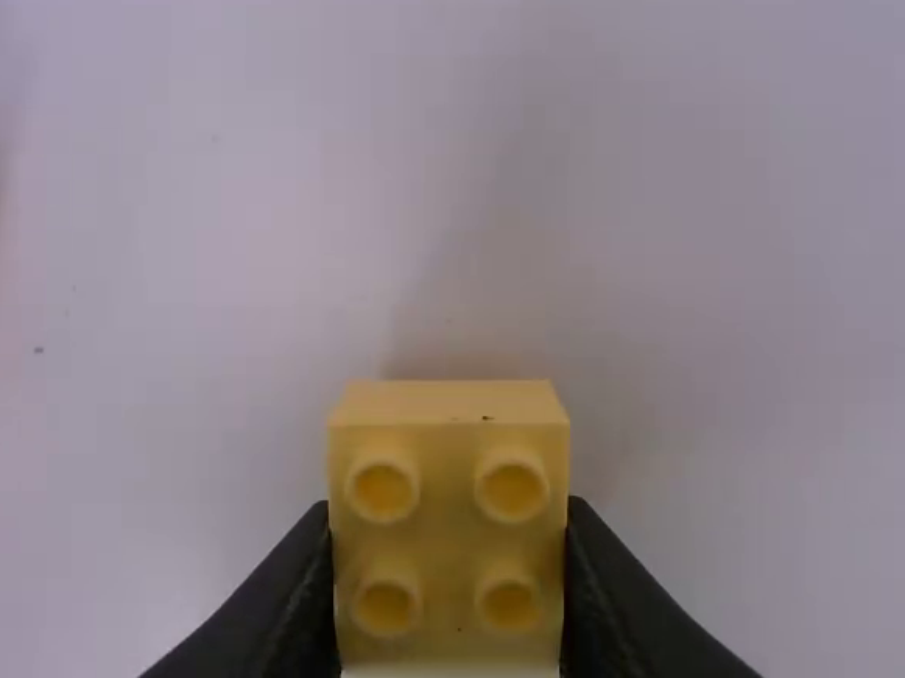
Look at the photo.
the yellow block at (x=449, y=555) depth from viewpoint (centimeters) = 8
